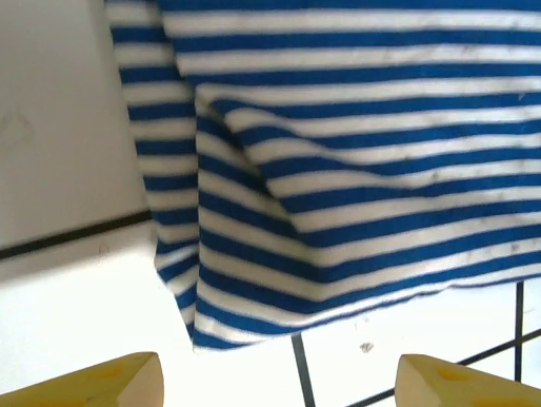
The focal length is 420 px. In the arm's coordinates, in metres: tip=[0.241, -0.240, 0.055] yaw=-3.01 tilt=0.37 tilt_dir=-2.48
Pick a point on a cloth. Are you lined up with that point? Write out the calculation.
Cloth: at (364, 139)
Going straight down, the gripper lands at: (248, 317)
Gap right in the image ≈ 0.040 m
Gap up in the image ≈ 0.047 m
Image right, in the arm's axes = (cos(yaw), sin(yaw)) = (cos(-3.01), sin(-3.01)) = (-0.991, -0.131)
Image up, in the arm's axes = (-sin(yaw), cos(yaw)) = (0.131, -0.991)
Move = gap right × image right + gap up × image up = 0.040 × (-0.991, -0.131) + 0.047 × (0.131, -0.991) = (-0.033, -0.052) m
New position = tip + move = (0.241, -0.240) + (-0.033, -0.052) = (0.208, -0.292) m
Length of the move = √((-0.033)² + (-0.052)²) = 0.062 m
Lined up (within 0.02 m)? 0.062 ≥ 0.02, so no
